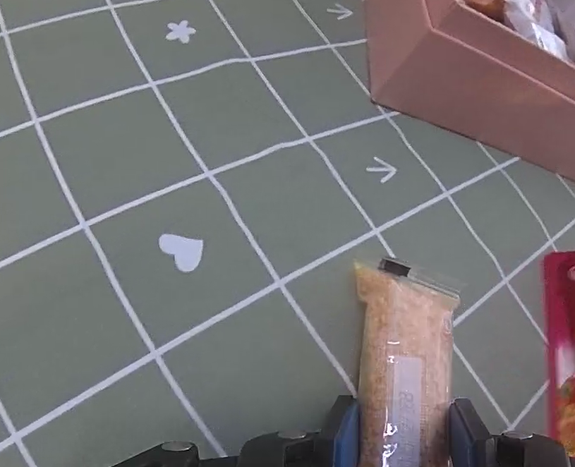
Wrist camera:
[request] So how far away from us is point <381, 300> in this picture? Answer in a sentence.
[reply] Relative to the camera, point <381, 300> sits at a depth of 161 millimetres.
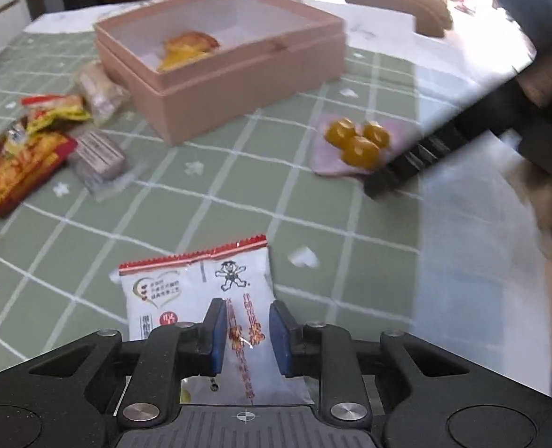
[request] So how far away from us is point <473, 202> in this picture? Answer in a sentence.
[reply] Relative to the camera, point <473, 202> sits at a depth of 242 millimetres.
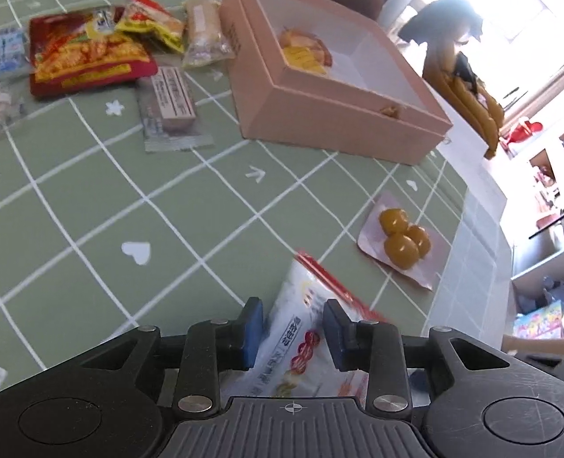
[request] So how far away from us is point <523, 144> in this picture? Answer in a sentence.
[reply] Relative to the camera, point <523, 144> sits at a depth of 3327 millimetres.
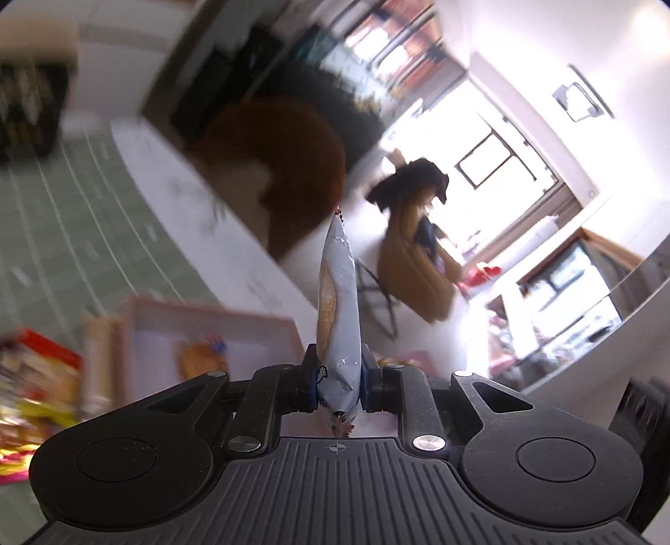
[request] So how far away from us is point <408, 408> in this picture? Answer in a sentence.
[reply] Relative to the camera, point <408, 408> sits at a depth of 75 millimetres.
